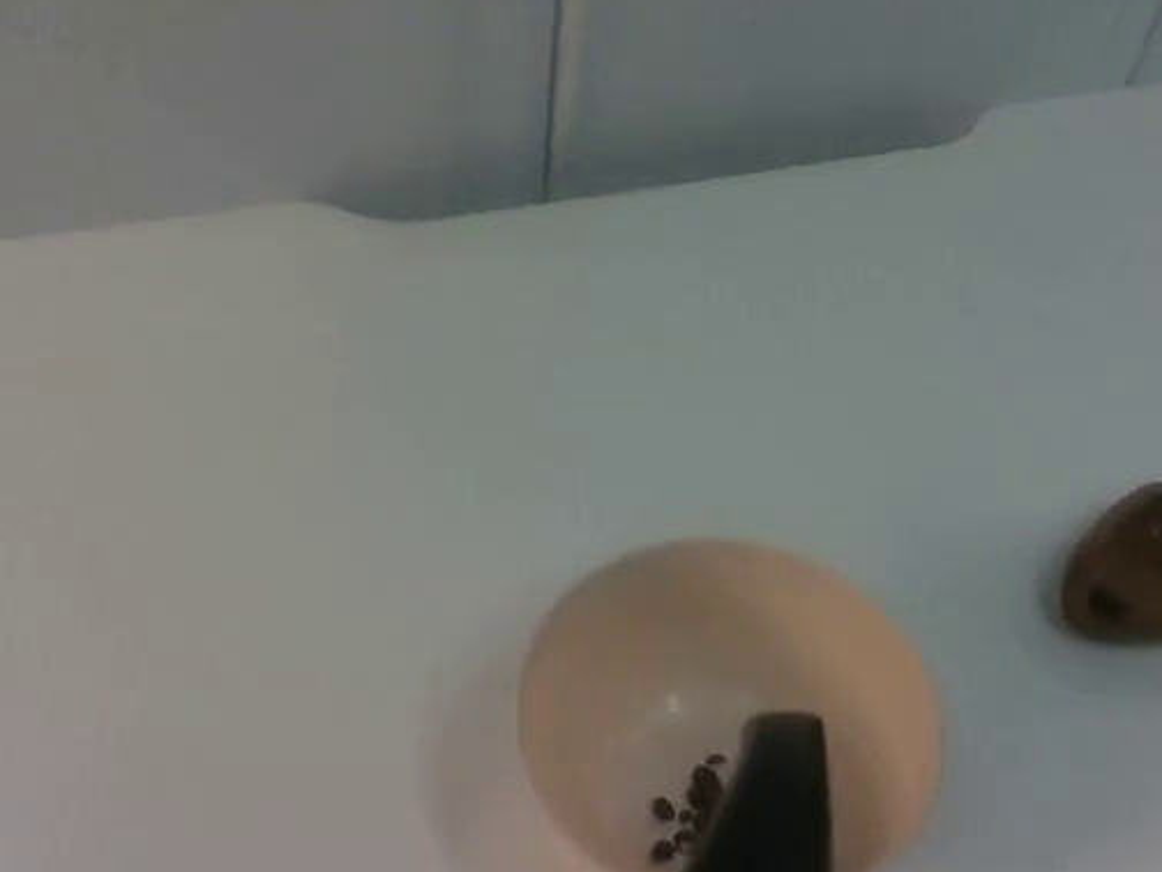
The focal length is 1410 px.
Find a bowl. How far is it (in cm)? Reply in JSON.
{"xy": [683, 637], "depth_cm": 53.7}
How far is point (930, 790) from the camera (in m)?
0.471
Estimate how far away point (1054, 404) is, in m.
0.707
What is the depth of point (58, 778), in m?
0.497
